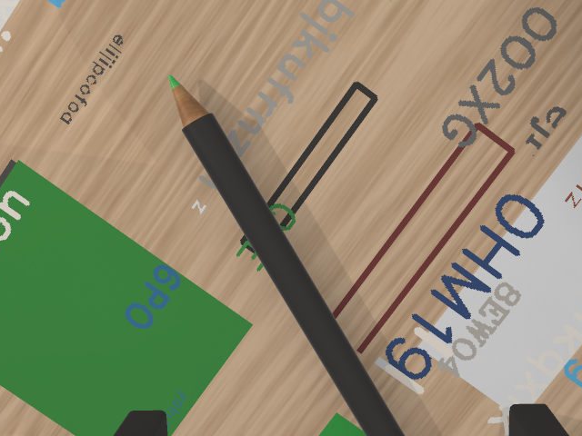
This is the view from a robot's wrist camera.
### What's the left-right separation from the fingertips to pixel x=199, y=361 in cm? Reply in plain English.
Lining my fingers up with pixel x=199, y=361 takes a sideways move of 4 centimetres left.

### The gripper tips — how far from the pen at pixel x=283, y=265 in cm? Reply in plain English.
The pen at pixel x=283, y=265 is located 5 centimetres from the end effector's fingertips.

### In the wrist view, how should the gripper be shifted to sit in line with pixel x=29, y=262 in cm? Reply in plain English.
Centering the claw on pixel x=29, y=262 means moving it 8 centimetres left and 2 centimetres up.

### Is the fingertip distance to pixel x=99, y=4 shorter than 20 centimetres? True or false?
True

### what's the forward distance to pixel x=29, y=262 from the fingertips along the gripper's pointing direction
Use cm. Reply in plain English.
Depth-wise, along the approach, pixel x=29, y=262 lies in front of the fingers by 5 centimetres.

